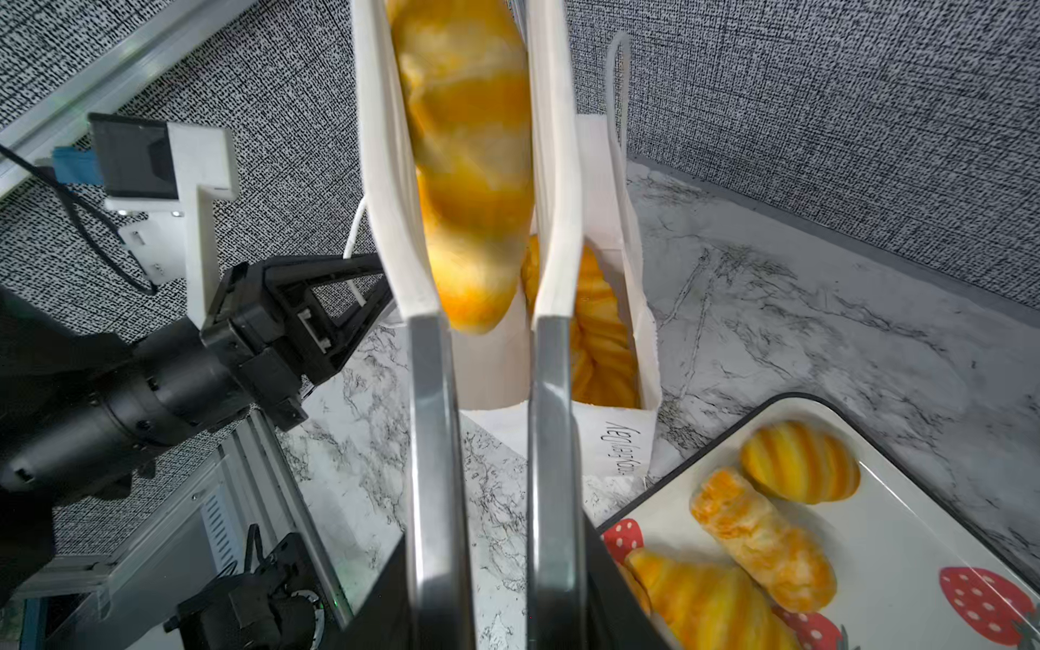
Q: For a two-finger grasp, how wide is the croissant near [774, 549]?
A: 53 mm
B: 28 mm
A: A
